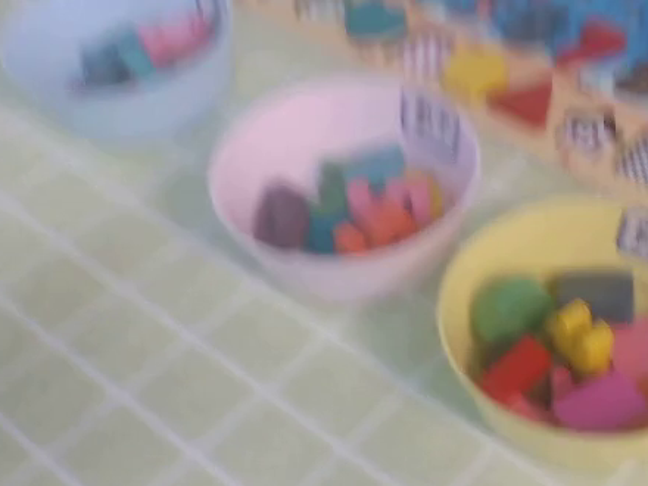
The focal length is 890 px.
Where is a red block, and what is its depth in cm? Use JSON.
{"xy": [525, 365], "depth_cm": 35.8}
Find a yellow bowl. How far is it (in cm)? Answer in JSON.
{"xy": [554, 236], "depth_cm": 38.8}
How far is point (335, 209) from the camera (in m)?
0.420
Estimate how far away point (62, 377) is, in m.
0.395
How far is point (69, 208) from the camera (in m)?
0.455
